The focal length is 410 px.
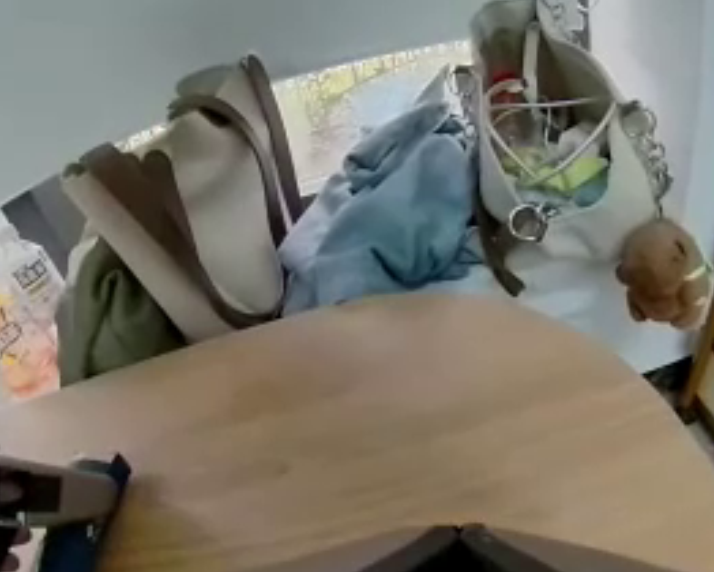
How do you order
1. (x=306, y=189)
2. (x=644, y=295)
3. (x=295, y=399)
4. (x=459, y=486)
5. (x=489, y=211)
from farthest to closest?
(x=306, y=189) > (x=489, y=211) > (x=644, y=295) > (x=295, y=399) > (x=459, y=486)

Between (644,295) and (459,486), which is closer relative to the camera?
(459,486)

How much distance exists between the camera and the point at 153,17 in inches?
18.54

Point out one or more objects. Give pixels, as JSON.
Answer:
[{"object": "packet", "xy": [83, 551]}]

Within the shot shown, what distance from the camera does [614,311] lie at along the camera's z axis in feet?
1.639

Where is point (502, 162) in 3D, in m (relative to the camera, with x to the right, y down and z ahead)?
(0.124, -0.112, 0.342)

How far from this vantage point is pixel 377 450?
22.4cm

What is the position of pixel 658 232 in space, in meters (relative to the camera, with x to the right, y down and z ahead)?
(0.261, -0.054, 0.302)

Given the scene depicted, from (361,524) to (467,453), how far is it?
6.7 centimetres

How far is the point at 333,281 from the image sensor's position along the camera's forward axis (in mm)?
373

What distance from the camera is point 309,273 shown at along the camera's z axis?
40.1cm

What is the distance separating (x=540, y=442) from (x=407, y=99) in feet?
1.578

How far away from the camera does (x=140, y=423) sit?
1.034 ft

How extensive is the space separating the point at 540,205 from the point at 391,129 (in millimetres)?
200

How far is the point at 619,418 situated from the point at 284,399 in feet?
0.710

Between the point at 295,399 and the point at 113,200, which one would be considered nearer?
the point at 295,399

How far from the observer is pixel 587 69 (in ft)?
1.129

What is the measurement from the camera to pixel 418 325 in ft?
0.998
